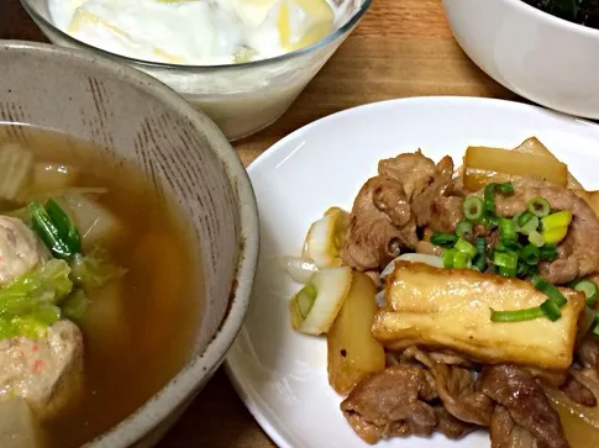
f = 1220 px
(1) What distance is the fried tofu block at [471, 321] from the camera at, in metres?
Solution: 0.335
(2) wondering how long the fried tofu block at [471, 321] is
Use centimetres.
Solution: 5.2
